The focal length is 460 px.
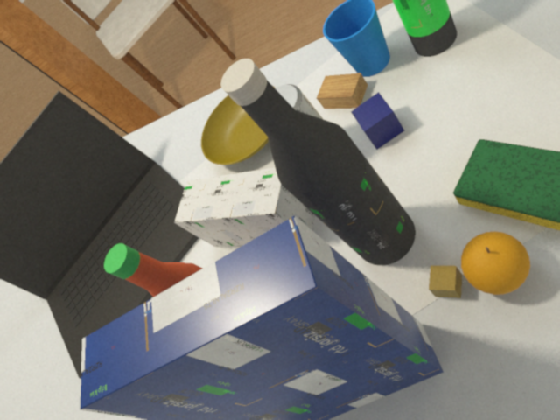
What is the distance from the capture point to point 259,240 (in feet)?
0.986

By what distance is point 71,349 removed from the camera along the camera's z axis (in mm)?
765

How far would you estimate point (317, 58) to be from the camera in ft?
2.557

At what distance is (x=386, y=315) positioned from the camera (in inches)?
14.63

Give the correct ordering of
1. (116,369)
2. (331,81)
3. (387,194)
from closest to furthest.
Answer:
1. (116,369)
2. (387,194)
3. (331,81)

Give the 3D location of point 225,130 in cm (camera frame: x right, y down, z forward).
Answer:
(-9.6, -13.9, 81.1)

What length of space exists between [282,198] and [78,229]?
1.559ft

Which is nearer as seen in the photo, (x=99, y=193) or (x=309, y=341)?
(x=309, y=341)

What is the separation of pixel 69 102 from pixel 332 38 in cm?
45.1

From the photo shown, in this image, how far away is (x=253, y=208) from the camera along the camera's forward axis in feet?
1.880

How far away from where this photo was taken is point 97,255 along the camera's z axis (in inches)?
33.19

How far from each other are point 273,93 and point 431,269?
0.259 metres

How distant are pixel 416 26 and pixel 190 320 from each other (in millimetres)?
496

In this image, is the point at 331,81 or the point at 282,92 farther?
the point at 331,81

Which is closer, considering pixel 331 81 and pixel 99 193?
pixel 331 81

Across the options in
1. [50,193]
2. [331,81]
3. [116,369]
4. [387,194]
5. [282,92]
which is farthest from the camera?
[50,193]

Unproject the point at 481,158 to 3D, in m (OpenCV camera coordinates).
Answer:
(0.222, -0.056, 0.510)

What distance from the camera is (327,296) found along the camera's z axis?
27.4 cm

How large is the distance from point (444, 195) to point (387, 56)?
0.249 metres

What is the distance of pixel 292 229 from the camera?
0.950 ft

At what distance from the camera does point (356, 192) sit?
42.7cm

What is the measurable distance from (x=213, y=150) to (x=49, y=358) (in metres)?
0.460

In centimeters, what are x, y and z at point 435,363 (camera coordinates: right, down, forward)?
(14.9, 14.7, 44.4)
